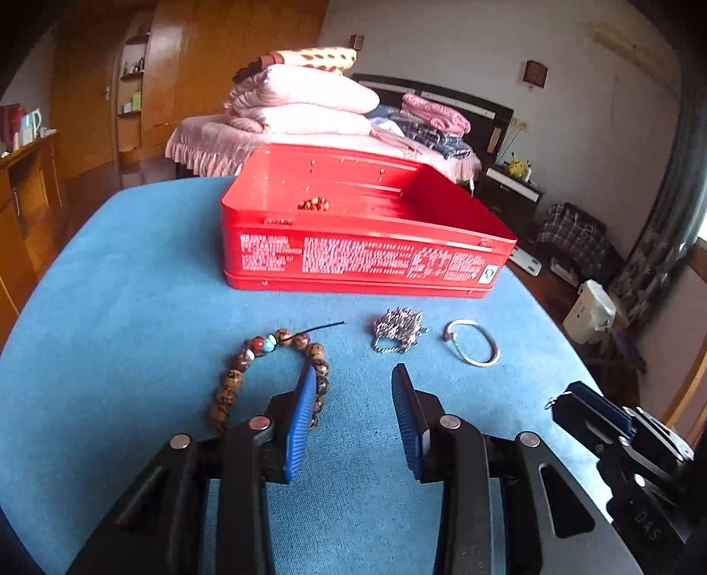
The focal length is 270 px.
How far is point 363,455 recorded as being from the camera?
0.124 metres

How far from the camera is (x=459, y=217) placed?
297mm

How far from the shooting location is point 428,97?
2.041 m

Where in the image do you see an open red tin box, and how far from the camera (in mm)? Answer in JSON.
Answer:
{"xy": [367, 257], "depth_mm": 194}

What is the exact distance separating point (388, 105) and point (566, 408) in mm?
3130

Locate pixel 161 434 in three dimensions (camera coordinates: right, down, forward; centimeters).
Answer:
(-10.2, 7.1, 10.5)

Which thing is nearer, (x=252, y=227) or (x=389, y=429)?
(x=389, y=429)

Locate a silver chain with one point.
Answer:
[400, 330]

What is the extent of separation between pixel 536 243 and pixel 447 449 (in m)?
2.391

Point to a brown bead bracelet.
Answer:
(234, 381)

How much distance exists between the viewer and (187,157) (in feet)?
4.323

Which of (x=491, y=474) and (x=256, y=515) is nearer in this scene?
(x=256, y=515)

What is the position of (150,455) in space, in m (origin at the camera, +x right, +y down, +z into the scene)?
(-0.105, 0.080, 0.094)

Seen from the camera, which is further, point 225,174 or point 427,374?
point 225,174

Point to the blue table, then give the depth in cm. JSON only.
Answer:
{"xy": [133, 310], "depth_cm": 15.6}

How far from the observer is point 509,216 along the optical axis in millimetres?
1797

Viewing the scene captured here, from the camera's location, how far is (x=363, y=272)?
0.669 ft

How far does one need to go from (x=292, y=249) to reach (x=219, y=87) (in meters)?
3.520

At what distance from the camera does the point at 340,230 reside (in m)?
0.175

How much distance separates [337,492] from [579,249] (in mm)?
2290

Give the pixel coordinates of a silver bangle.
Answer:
[473, 341]

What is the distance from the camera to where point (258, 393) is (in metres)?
0.139
